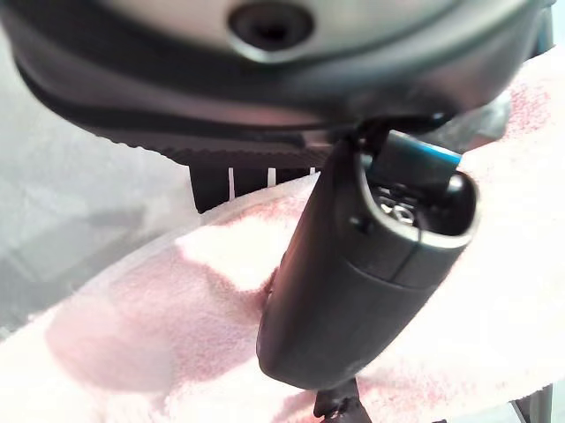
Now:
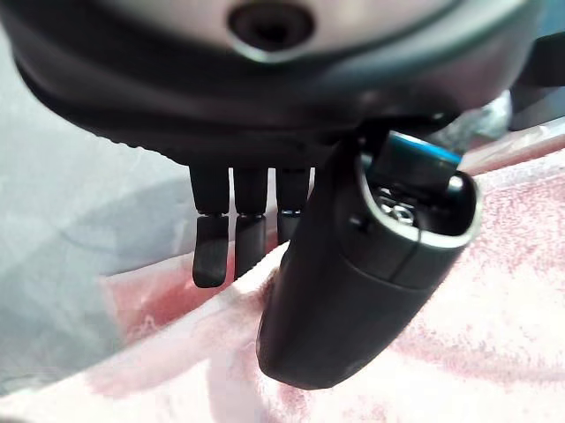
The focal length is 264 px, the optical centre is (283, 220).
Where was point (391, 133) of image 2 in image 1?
on the gripper
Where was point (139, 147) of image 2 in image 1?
on the gripper
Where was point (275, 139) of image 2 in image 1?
on the gripper
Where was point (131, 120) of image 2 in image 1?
on the gripper
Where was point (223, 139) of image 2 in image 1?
on the gripper
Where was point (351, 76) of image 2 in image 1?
on the gripper
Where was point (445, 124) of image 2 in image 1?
on the gripper
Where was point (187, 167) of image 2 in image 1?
on the gripper
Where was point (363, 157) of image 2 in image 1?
on the gripper
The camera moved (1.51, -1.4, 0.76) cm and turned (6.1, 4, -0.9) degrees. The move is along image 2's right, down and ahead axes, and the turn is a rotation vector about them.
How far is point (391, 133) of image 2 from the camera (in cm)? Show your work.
Same point in image 1: it moves with the camera, so can't triangulate
Estimated depth ≈ 5.9 cm
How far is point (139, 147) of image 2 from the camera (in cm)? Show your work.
Same point in image 1: it moves with the camera, so can't triangulate
Estimated depth ≈ 4.9 cm
